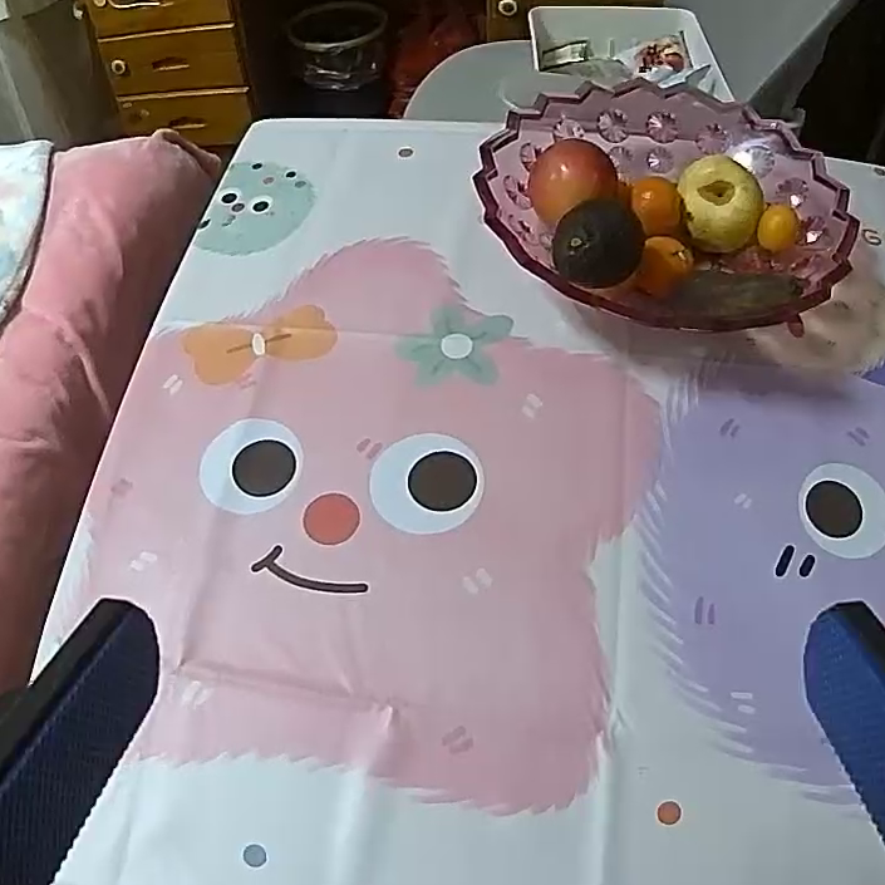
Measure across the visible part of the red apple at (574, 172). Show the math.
Actual size ≈ 6.2 cm
Endpoints: (528, 194), (609, 157)
Size in the image = sqrt((609 - 528)^2 + (194 - 157)^2) = 89 px
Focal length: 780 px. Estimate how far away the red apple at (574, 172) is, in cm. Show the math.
Distance = focal length * actual size / size in the image = 780 * 6.2 / 89 = 54.3 cm
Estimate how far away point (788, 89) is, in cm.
72.1
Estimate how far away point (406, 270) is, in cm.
56.3
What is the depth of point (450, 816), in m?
0.34
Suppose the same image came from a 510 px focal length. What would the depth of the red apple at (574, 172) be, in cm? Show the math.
Distance = focal length * actual size / size in the image = 510 * 6.2 / 89 = 35.5 cm
